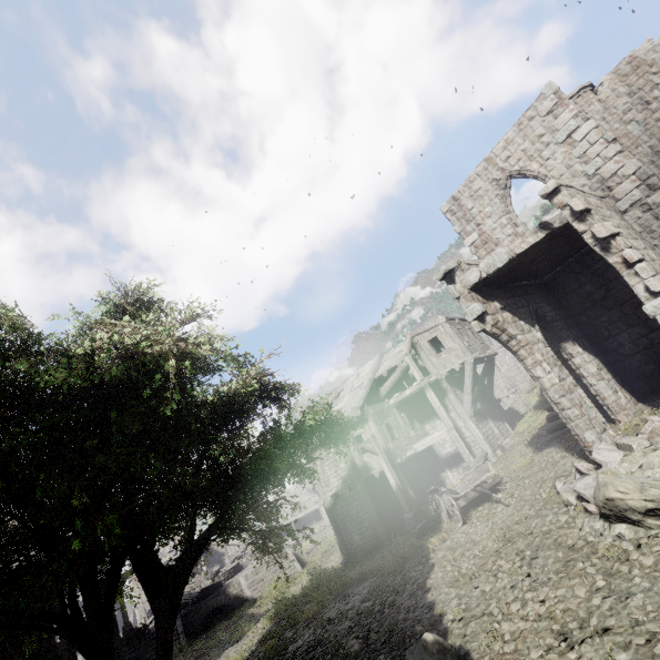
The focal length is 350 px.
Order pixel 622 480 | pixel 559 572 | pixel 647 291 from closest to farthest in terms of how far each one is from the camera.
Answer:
pixel 622 480, pixel 559 572, pixel 647 291

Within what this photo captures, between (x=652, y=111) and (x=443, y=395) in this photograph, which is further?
(x=443, y=395)

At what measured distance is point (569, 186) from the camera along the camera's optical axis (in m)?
9.60

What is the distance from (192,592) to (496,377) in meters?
39.7

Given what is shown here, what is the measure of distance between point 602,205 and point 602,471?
8.48 m

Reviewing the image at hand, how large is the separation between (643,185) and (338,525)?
19.5 metres

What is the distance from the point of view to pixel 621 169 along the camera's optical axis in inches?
456

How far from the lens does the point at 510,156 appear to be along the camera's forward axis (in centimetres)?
1421

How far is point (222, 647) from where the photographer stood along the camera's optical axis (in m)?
18.5

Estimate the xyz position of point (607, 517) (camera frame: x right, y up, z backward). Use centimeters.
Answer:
(517, -349, -649)

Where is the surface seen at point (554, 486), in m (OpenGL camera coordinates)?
(6.44, -4.49, -10.03)

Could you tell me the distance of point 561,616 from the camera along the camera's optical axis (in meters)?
5.46

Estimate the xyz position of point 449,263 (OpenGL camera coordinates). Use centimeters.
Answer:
(366, 202, -1071)

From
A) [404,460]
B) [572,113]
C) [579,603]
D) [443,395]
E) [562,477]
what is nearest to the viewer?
[579,603]

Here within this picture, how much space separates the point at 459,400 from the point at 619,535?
1408 cm

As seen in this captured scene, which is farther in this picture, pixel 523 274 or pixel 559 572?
pixel 523 274

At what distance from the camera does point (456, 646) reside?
638 cm

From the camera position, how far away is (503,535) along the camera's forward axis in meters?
9.06

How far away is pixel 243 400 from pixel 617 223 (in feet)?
38.4

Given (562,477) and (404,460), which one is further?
(404,460)

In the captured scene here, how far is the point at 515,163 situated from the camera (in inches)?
556

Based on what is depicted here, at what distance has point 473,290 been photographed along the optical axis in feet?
34.4

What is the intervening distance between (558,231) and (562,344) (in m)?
4.30
